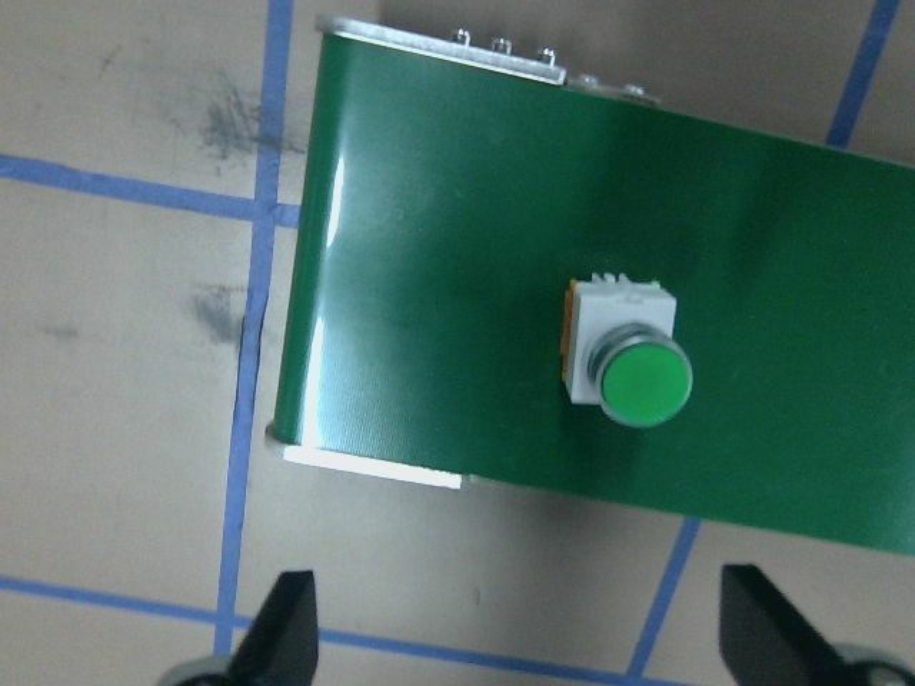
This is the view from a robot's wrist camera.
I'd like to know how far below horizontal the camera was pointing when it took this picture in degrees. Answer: 70
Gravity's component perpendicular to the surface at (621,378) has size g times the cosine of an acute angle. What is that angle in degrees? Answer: 5
